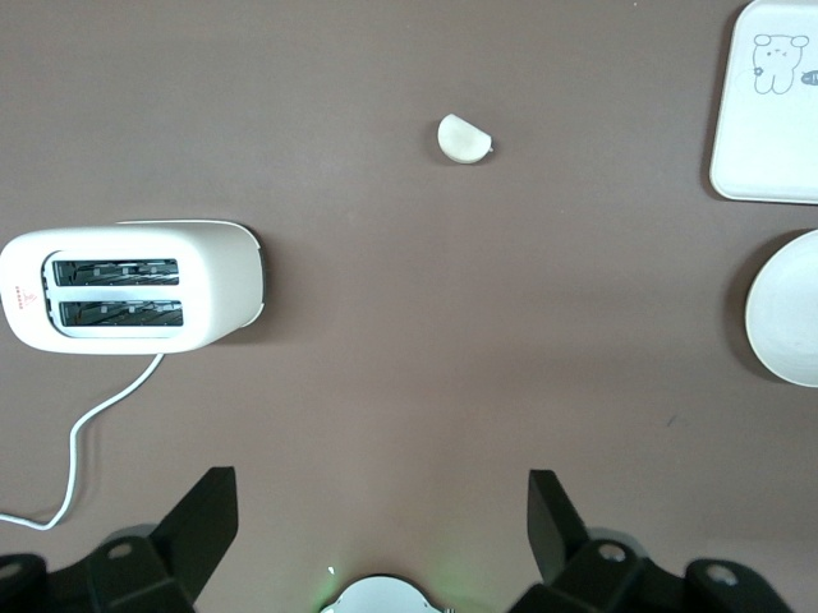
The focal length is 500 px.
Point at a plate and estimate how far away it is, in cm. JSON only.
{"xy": [782, 300], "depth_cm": 61.0}
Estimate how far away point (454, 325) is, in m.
0.64
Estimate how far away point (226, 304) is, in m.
0.52
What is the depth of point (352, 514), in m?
0.70
